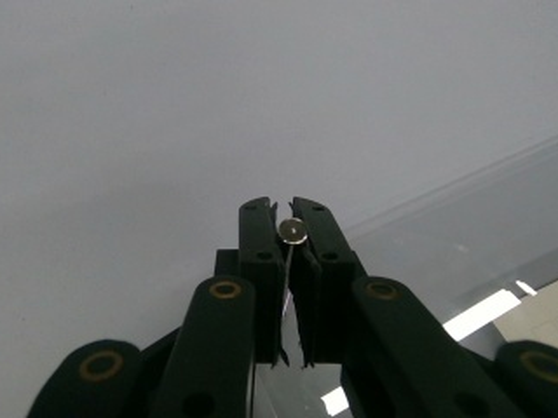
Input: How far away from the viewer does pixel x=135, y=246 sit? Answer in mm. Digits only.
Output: 135
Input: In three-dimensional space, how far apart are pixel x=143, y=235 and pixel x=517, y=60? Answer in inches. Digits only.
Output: 7.7
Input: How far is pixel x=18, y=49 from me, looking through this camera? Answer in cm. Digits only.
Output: 15.0
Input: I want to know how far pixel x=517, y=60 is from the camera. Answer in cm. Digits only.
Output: 19.7
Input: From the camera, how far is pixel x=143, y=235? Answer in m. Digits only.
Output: 0.137
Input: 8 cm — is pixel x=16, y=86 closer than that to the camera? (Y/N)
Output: N.
